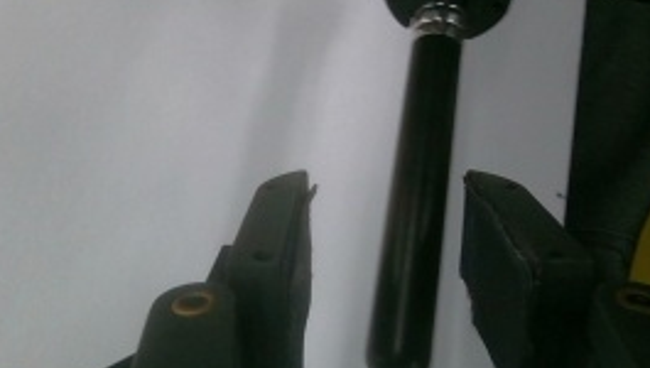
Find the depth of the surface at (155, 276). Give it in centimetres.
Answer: 17.3 centimeters
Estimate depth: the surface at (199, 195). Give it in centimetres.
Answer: 18.3 centimeters
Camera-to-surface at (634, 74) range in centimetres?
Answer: 29.5 centimeters
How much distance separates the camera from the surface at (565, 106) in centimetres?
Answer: 19.9 centimeters
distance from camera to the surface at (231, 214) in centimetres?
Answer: 18.1 centimeters
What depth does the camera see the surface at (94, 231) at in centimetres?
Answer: 17.7 centimeters
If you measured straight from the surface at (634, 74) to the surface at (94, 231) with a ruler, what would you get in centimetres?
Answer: 28.8 centimeters
